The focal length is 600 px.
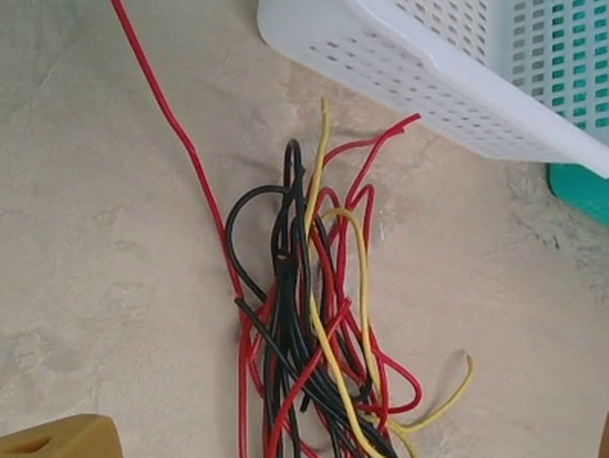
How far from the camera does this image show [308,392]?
0.27 m

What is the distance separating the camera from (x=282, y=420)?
0.866 ft

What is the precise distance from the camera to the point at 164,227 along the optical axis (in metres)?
0.26

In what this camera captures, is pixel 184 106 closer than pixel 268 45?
Yes

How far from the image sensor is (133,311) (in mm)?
250

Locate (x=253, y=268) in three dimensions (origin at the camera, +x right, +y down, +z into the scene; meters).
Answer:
(-0.024, 0.019, 0.286)

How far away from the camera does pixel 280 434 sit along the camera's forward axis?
0.894 ft

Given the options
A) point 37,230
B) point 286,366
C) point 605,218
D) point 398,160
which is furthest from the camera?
point 605,218

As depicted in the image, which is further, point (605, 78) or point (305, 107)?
point (605, 78)

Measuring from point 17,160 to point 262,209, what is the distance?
0.11 metres

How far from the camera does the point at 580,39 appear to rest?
15.12 inches

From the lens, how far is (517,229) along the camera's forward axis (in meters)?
0.42

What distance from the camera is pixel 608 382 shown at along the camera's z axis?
461 millimetres

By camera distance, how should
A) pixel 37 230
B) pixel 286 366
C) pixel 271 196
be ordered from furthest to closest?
pixel 271 196, pixel 286 366, pixel 37 230

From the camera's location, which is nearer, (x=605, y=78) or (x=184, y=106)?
(x=184, y=106)

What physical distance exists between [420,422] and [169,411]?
0.492 feet

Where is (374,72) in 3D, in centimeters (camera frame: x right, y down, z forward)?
(3.4, -7.6, 28.6)

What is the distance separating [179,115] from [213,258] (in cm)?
6.6

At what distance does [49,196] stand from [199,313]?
78mm

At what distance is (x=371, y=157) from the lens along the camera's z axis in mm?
326

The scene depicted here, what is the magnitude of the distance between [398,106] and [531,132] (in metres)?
0.09

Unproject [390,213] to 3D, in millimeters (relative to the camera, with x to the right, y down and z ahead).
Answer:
(51, -9, 345)
